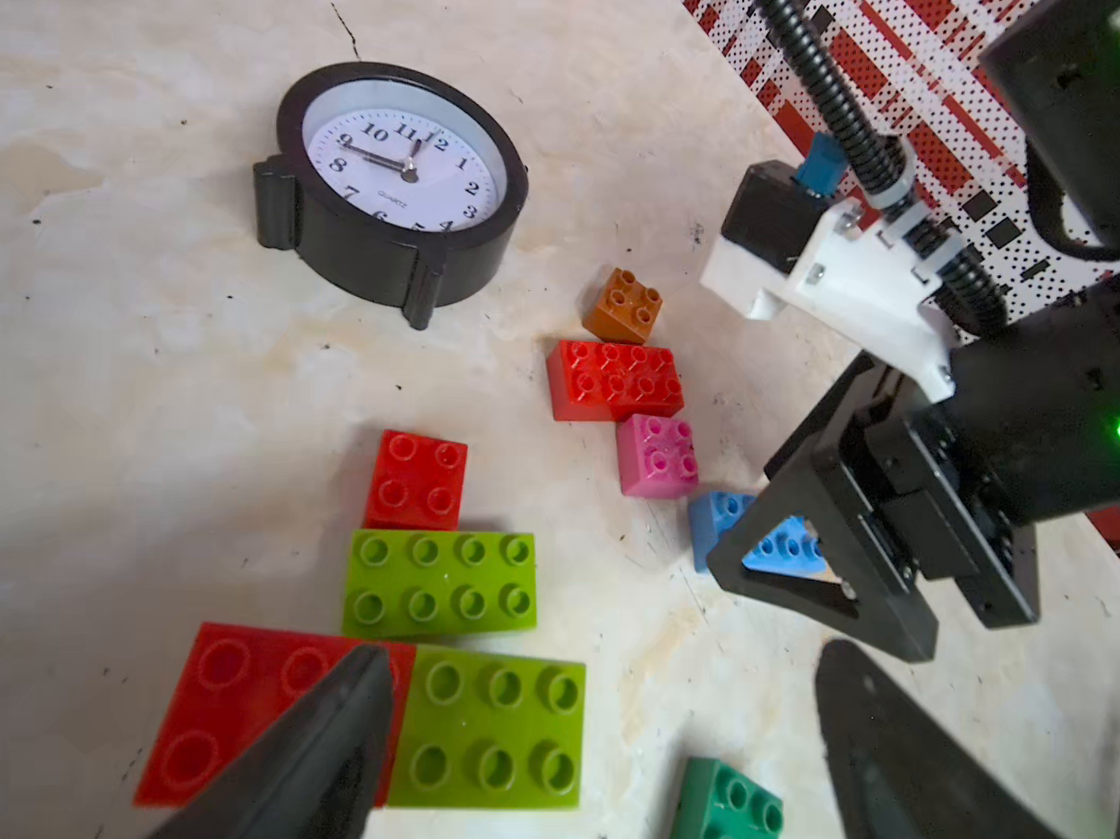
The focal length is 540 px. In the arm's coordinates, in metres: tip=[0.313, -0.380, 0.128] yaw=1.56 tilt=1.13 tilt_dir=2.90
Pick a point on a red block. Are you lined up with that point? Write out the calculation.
Red block: at (219, 704)
Spot straight below the gripper: (505, 699)
Gap right in the image ≈ -0.063 m
Gap up in the image ≈ -0.004 m
Image right, in the arm's axes = (cos(yaw), sin(yaw)) = (cos(1.56), sin(1.56)) = (0.011, 1.000)
Image up, in the arm's axes = (-sin(yaw), cos(yaw)) = (-1.000, 0.011)
Move = gap right × image right + gap up × image up = -0.063 × (0.011, 1.000) + (-0.004) × (-1.000, 0.011) = (0.003, -0.063) m
Target = tip + move = (0.313, -0.380) + (0.003, -0.063) = (0.316, -0.443) m
Length of the move = √(0.003² + (-0.063)²) = 0.063 m
Lined up (within 0.02 m)? 0.063 ≥ 0.02, so no
